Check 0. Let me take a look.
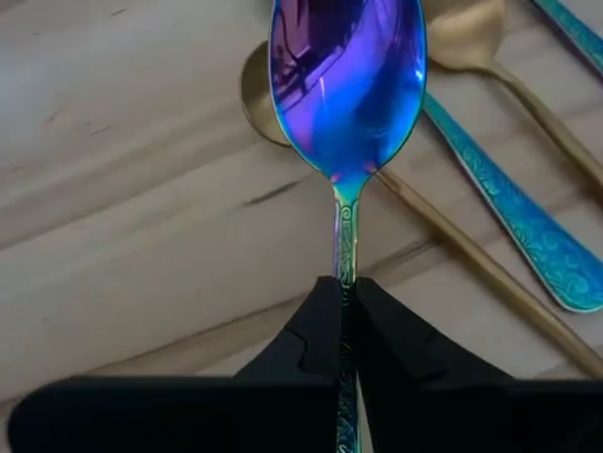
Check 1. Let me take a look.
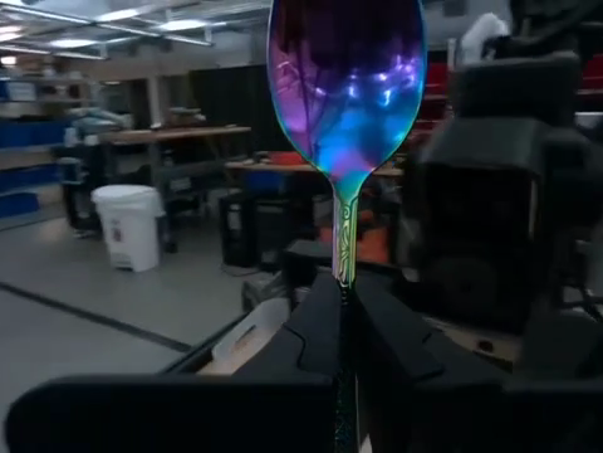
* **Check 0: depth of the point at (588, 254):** 4.9 inches
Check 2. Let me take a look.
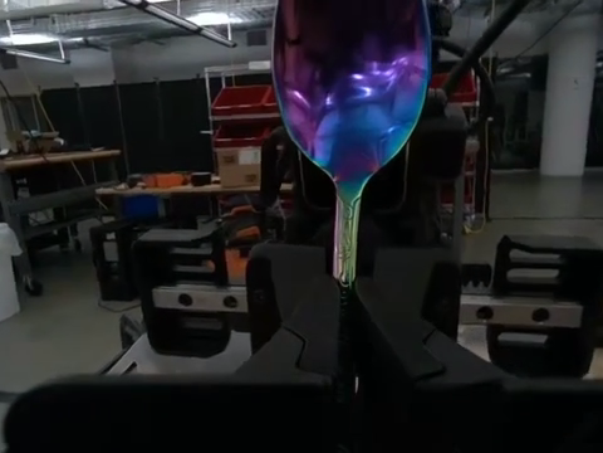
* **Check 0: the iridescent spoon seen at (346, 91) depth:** 3.8 inches
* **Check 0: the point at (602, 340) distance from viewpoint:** 4.7 inches
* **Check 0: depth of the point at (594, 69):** 5.7 inches
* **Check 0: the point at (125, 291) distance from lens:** 5.3 inches
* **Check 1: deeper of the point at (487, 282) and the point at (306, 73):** the point at (487, 282)
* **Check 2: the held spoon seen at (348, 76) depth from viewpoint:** 3.8 inches
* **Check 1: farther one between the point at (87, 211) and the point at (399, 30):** the point at (87, 211)
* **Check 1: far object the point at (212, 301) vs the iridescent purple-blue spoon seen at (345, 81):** the point at (212, 301)
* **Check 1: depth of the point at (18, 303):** 100.7 inches
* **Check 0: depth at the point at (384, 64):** 3.7 inches
